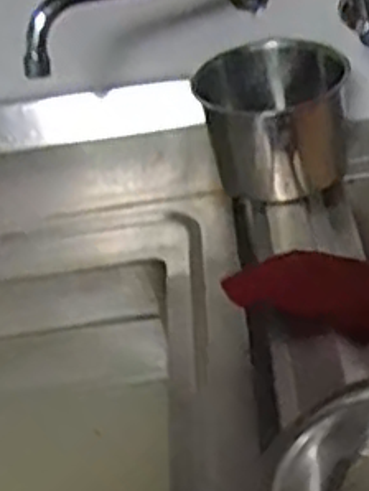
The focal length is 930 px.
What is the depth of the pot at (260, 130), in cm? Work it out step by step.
Edges: (271, 38), (271, 203)
Actual size: about 17.3 cm
Apparent size = 203 - 38 = 165 px
Depth = focal length * actual size / apparent size = 930 * 17.3 / 165 = 97.5 cm
